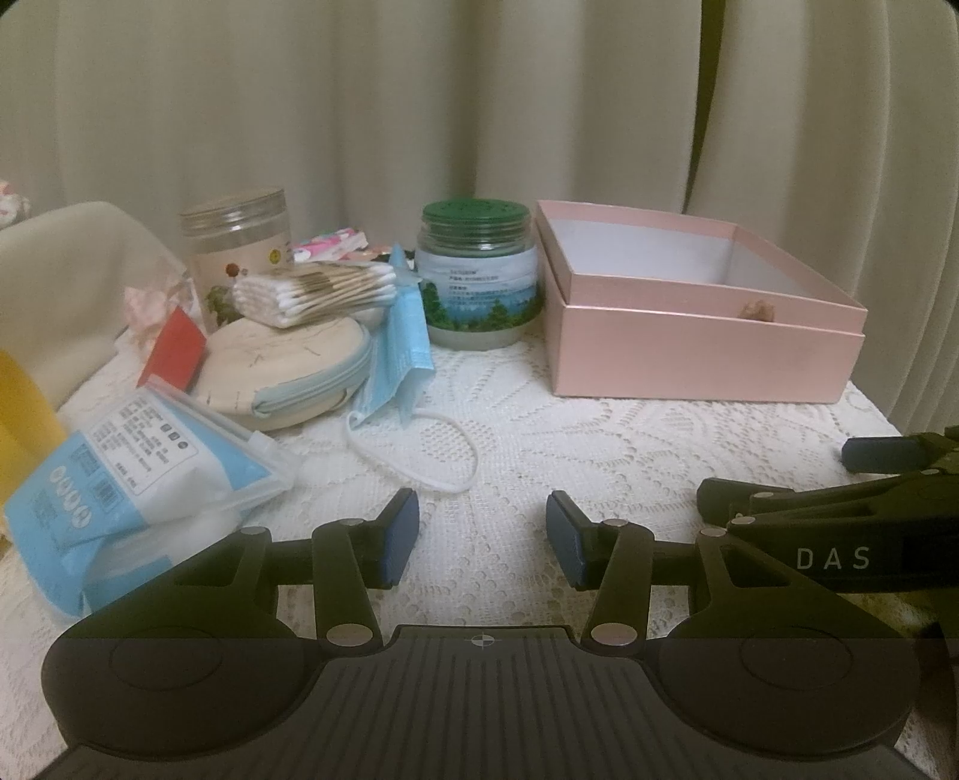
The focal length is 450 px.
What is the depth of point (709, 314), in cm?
20.4
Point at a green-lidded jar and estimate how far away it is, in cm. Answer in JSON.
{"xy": [474, 248], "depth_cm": 23.3}
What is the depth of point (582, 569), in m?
0.10
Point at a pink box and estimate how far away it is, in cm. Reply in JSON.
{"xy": [647, 293], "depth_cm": 19.9}
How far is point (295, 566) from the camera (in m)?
0.08
